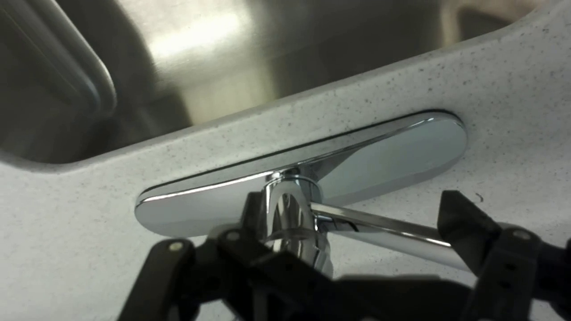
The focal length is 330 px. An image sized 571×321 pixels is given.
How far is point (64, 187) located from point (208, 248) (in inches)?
7.54

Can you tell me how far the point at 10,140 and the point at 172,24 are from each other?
0.17 metres

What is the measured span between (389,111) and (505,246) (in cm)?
12.9

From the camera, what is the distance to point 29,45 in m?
0.29

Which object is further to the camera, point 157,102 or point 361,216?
point 157,102

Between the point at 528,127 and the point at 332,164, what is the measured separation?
144 millimetres

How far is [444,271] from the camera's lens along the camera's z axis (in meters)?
0.31

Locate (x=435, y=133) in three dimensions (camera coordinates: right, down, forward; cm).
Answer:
(10.1, -1.9, 22.3)

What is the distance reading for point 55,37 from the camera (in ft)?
0.97

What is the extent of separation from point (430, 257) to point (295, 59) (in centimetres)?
23.1

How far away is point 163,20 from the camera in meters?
0.32

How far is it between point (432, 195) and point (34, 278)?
1.282ft

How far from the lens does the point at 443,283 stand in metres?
0.09

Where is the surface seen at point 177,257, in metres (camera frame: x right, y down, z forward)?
(-0.034, 0.030, 0.102)

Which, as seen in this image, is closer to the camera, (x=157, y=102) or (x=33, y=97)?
(x=33, y=97)

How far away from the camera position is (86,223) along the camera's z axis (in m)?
0.28

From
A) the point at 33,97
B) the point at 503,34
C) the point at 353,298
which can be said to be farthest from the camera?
the point at 33,97

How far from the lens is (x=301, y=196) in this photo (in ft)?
0.73

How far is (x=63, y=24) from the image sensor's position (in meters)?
0.29

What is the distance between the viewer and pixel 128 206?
265 millimetres

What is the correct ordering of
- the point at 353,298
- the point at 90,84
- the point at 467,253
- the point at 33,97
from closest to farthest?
the point at 353,298 < the point at 467,253 < the point at 33,97 < the point at 90,84

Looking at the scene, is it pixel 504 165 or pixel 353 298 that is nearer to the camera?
pixel 353 298

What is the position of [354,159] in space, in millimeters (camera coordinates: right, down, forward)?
(48, -1, 234)
